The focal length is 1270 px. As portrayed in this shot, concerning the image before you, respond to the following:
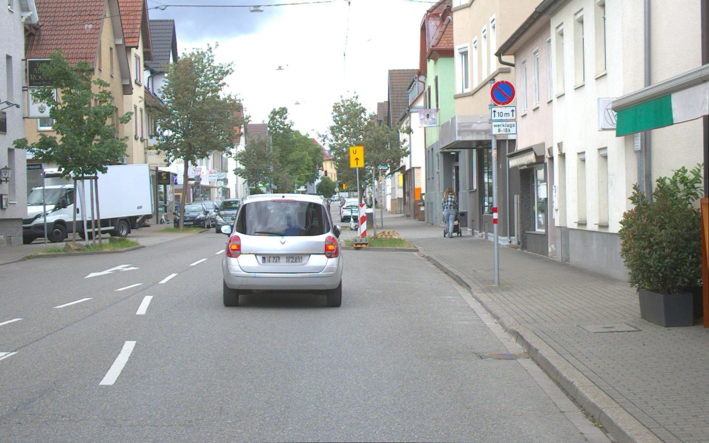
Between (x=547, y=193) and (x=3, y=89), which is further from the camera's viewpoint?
(x=3, y=89)

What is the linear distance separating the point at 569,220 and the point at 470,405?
16651 mm

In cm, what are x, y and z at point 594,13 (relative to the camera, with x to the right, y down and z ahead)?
(432, -361, 2258)

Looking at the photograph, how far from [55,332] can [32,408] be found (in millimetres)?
5316

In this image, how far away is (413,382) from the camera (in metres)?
10.6

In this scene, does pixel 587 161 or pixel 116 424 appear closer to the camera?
pixel 116 424

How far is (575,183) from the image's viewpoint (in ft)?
84.0

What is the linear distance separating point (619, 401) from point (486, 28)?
33.5 m

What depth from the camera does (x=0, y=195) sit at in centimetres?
4118

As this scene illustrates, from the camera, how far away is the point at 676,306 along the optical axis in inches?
521

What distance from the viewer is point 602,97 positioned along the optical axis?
872 inches

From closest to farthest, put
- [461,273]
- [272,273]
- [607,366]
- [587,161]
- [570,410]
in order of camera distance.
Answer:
[570,410] < [607,366] < [272,273] < [587,161] < [461,273]

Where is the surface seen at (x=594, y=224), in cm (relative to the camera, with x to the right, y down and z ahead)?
(440, 13, 2296)

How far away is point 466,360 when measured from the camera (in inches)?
479

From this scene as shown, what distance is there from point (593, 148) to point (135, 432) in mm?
16022

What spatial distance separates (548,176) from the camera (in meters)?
31.2

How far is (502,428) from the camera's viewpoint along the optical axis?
8.54 meters

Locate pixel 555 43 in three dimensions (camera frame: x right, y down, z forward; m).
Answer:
(4.48, -3.80, 27.81)

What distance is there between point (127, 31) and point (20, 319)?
1947 inches

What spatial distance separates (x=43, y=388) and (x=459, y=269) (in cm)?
1654

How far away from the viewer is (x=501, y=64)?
1498 inches

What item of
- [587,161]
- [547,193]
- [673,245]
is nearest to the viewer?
[673,245]

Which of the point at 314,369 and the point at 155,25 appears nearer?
the point at 314,369
